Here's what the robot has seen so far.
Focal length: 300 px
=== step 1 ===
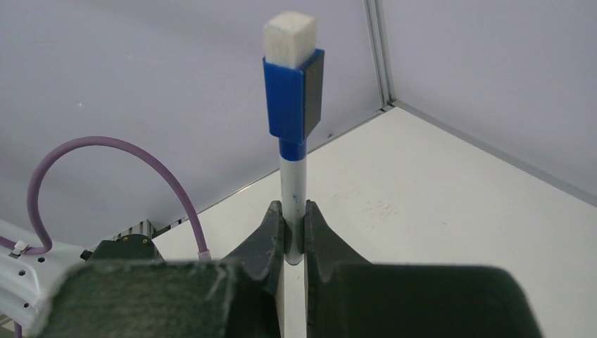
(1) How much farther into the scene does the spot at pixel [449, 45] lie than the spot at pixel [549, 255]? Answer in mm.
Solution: 154
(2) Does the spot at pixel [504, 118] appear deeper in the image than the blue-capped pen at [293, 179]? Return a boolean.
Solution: true
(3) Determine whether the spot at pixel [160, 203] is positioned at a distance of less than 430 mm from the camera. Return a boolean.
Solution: false
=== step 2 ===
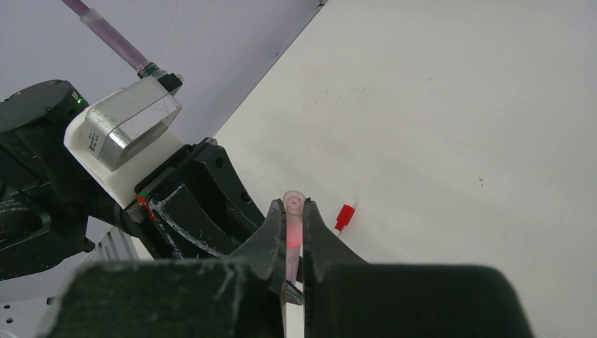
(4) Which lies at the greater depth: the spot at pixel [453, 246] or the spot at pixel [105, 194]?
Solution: spot at pixel [453, 246]
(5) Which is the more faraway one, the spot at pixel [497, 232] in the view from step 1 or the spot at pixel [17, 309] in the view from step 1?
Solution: spot at pixel [497, 232] in the view from step 1
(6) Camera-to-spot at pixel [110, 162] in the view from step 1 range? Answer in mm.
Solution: 661
